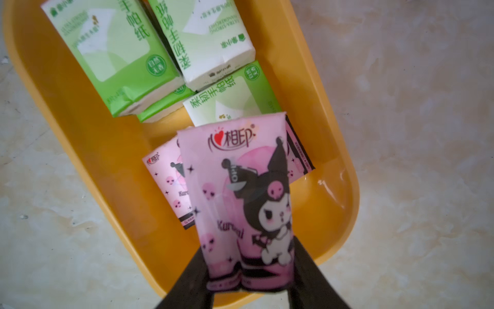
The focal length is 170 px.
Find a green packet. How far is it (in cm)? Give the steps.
Pixel: (108, 34)
Endpoints: (80, 65), (149, 20)
Span in pixels = sqrt((149 - 80)^2 + (65 - 20)^2) = 82 px
True span ≈ 5.2 cm
Distance from the camera = focal length * true span / span in pixels = 170 * 5.2 / 82 = 10.8 cm
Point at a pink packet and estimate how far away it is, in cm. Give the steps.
Pixel: (234, 153)
Endpoints: (194, 214), (290, 200)
Span in pixels = sqrt((290 - 194)^2 + (214 - 200)^2) = 97 px
True span ≈ 4.0 cm
Distance from the camera = focal length * true span / span in pixels = 170 * 4.0 / 97 = 7.0 cm
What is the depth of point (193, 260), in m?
0.077
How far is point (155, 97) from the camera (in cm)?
12.8
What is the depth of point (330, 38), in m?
0.176
